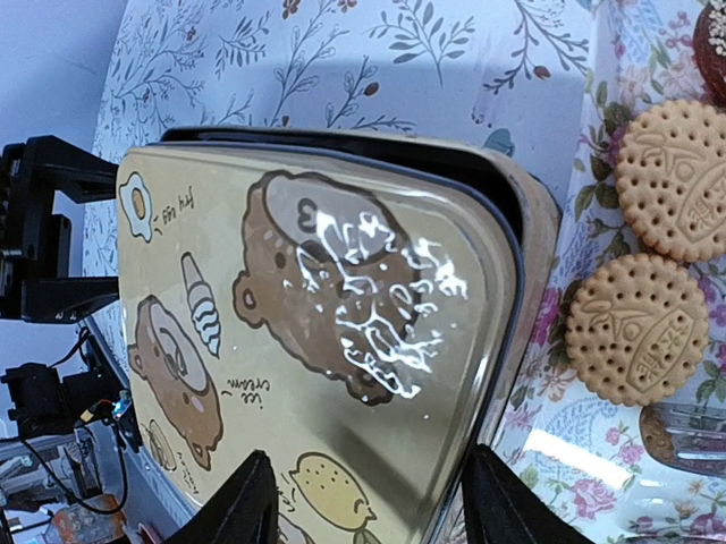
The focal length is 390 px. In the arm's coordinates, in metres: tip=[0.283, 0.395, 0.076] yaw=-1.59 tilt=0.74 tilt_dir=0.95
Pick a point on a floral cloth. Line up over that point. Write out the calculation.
Floral cloth: at (472, 73)
Where the gripper would land: (369, 467)
Error right in the picture ≈ 0.008 m
Error up in the picture ≈ 0.124 m
Picture right, in the arm's axes = (cos(yaw), sin(yaw)) = (cos(-1.59), sin(-1.59)) = (-0.019, -1.000)
Picture up, in the arm's axes = (-sin(yaw), cos(yaw)) = (1.000, -0.019)
Move = error right × picture right + error up × picture up = 0.008 × (-0.019, -1.000) + 0.124 × (1.000, -0.019) = (0.124, -0.010) m
Goal = tip + move = (0.283, 0.395) + (0.124, -0.010) = (0.407, 0.385) m
Distance to move = √(0.124² + (-0.010)²) = 0.124 m
Already lined up (within 0.02 m)? 0.124 ≥ 0.02, so no
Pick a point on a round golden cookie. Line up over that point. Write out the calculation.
Round golden cookie: at (636, 339)
Where the gripper would land: (369, 467)
Error right in the picture ≈ 0.062 m
Error up in the picture ≈ 0.029 m
Picture right, in the arm's axes = (cos(yaw), sin(yaw)) = (cos(-1.59), sin(-1.59)) = (-0.019, -1.000)
Picture up, in the arm's axes = (-sin(yaw), cos(yaw)) = (1.000, -0.019)
Move = error right × picture right + error up × picture up = 0.062 × (-0.019, -1.000) + 0.029 × (1.000, -0.019) = (0.028, -0.063) m
Goal = tip + move = (0.283, 0.395) + (0.028, -0.063) = (0.311, 0.332) m
Distance to move = √(0.028² + (-0.063)²) = 0.069 m
Already lined up (within 0.02 m)? 0.069 ≥ 0.02, so no
